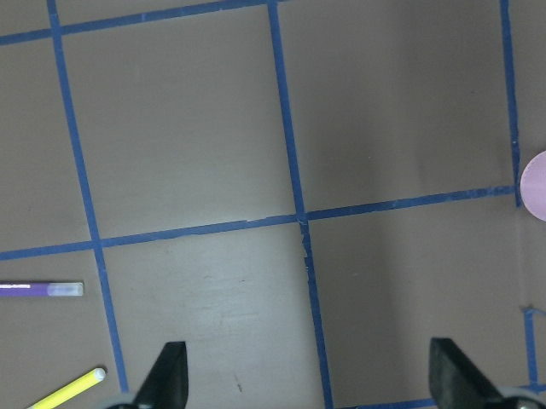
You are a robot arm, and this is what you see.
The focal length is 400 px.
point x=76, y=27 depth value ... 41.5 centimetres
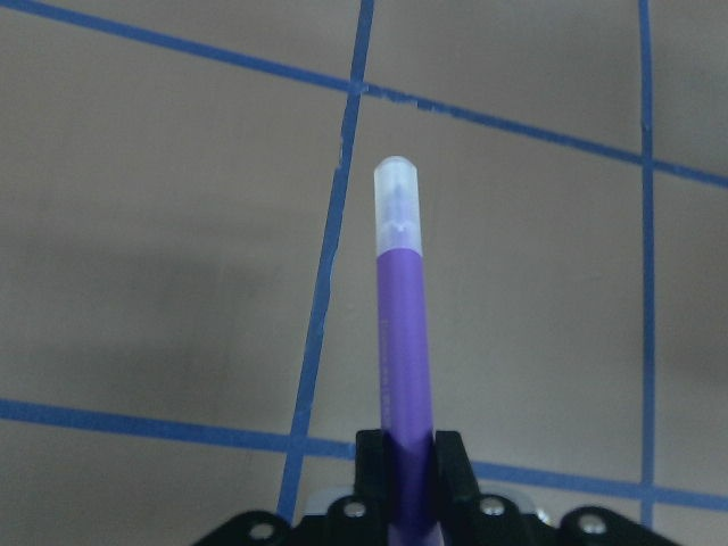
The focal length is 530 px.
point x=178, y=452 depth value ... 28.8 centimetres
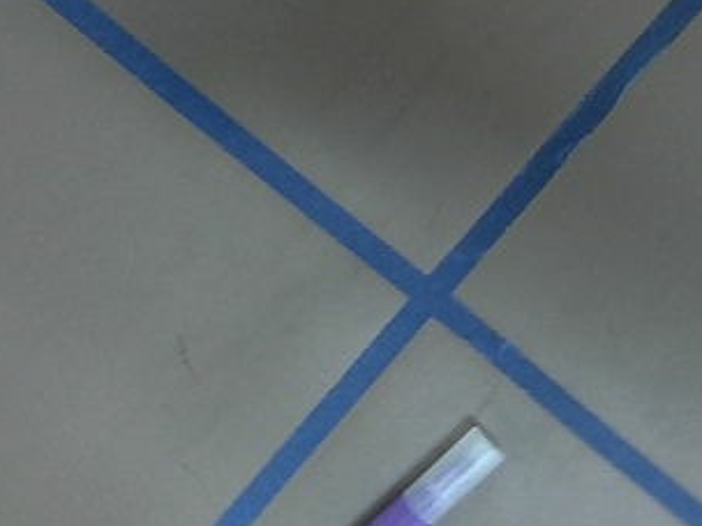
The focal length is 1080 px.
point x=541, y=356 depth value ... 37.4 centimetres
